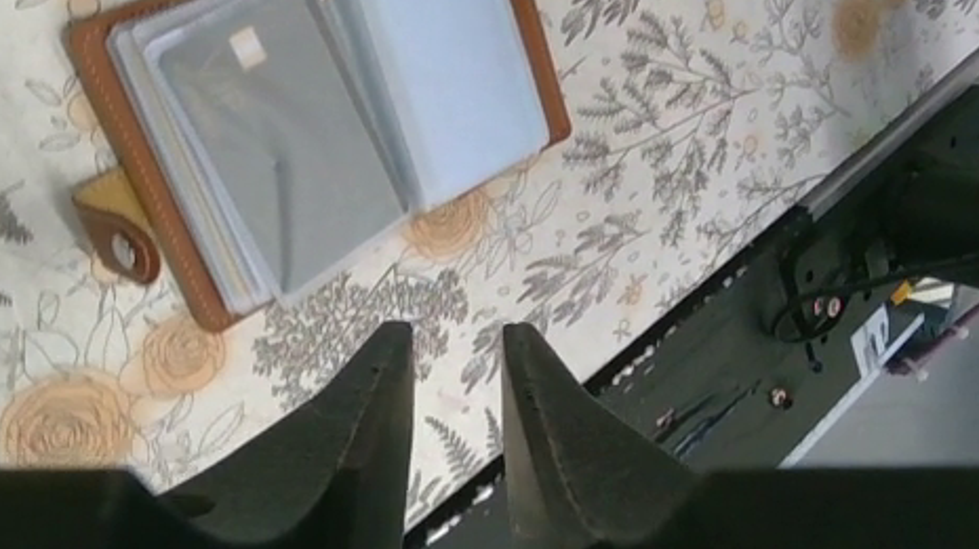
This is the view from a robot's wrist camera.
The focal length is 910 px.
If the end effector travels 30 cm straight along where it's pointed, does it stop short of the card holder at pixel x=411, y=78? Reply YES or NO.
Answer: NO.
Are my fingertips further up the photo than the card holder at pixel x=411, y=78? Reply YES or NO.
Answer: NO.
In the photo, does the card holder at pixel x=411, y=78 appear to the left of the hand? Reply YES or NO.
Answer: YES.
